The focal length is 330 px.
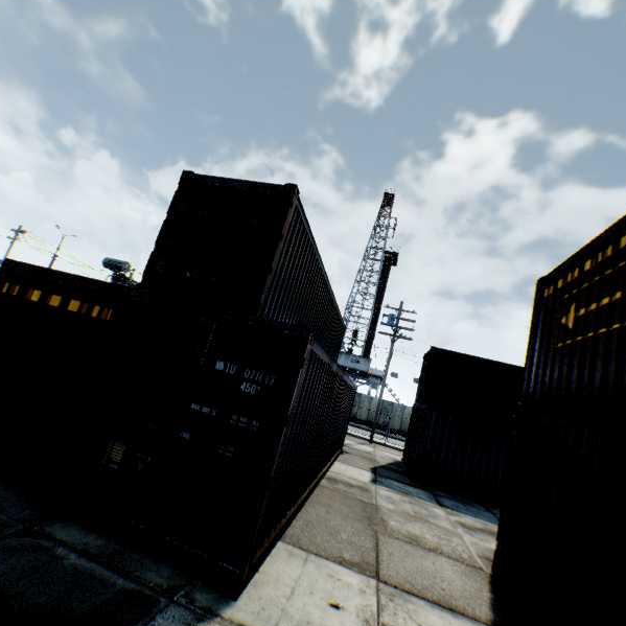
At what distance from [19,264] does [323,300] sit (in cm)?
798

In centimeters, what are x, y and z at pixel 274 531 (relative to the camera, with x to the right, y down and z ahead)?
(-56, 314, 474)

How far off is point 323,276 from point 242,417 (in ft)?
23.7

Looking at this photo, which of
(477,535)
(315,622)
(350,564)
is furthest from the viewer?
(477,535)

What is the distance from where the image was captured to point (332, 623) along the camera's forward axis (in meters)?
3.52

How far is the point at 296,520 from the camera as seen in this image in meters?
5.94

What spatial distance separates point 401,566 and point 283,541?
6.52 ft

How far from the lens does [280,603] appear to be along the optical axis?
11.8 ft

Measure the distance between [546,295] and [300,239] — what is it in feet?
17.8

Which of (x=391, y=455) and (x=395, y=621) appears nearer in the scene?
(x=395, y=621)

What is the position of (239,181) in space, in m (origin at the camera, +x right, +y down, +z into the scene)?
(-1.52, -2.72, 6.95)

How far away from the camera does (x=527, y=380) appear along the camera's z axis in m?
6.95

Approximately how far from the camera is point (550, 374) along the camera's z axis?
20.4 ft

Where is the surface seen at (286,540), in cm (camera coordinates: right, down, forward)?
(-41, 352, 508)

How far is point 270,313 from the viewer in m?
6.83

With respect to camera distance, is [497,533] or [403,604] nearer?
[403,604]

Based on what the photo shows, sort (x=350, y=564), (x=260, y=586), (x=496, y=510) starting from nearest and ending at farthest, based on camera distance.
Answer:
(x=260, y=586) → (x=350, y=564) → (x=496, y=510)

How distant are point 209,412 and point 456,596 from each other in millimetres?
4558

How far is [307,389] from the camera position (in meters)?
4.93

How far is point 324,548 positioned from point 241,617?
2269mm

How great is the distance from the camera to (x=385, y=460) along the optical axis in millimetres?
16252

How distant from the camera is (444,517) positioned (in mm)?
8956

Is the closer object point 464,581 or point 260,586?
point 260,586
